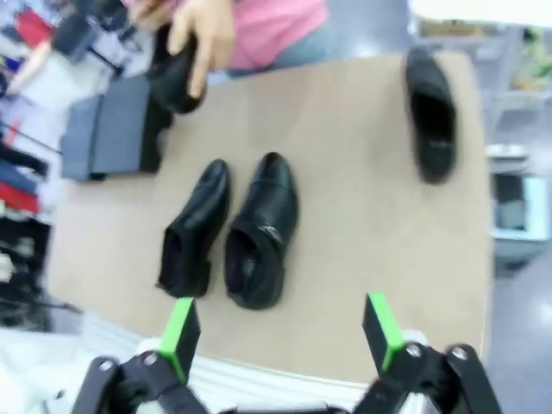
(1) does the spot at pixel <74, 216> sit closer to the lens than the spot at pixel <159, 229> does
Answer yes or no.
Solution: No.
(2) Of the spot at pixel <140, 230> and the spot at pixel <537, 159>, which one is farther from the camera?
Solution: The spot at pixel <537, 159>.
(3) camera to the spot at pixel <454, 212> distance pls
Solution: About 41.9cm.
